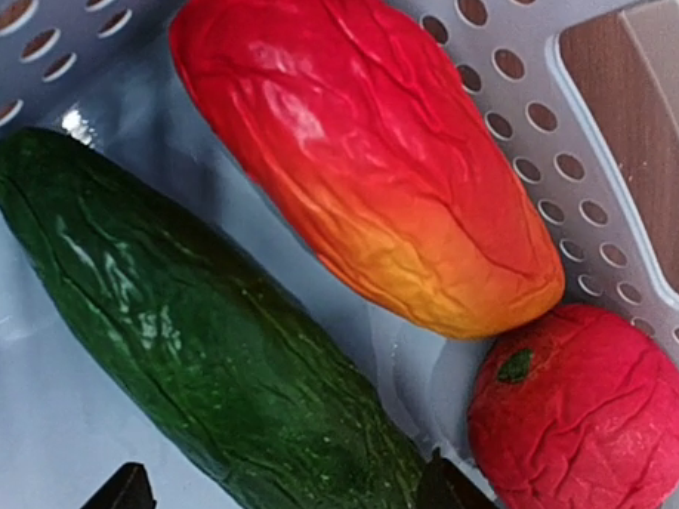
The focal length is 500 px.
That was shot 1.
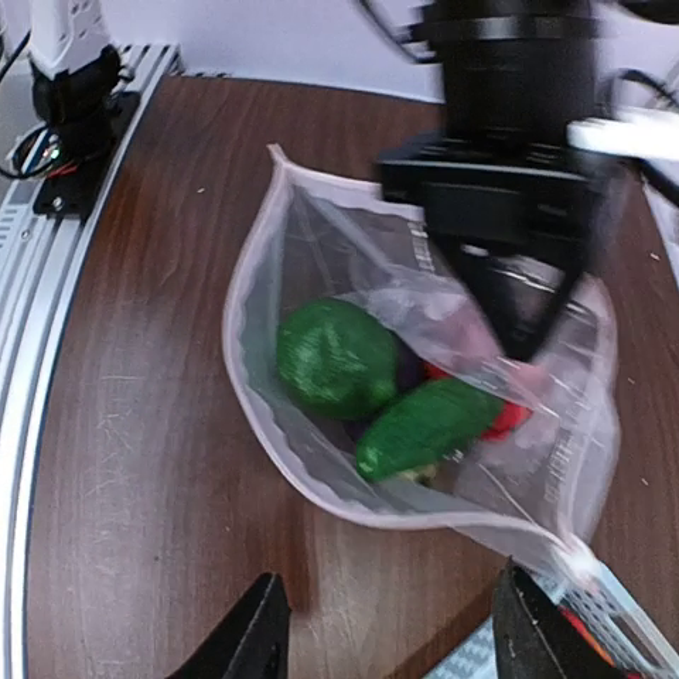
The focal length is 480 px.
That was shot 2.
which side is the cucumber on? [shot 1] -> left
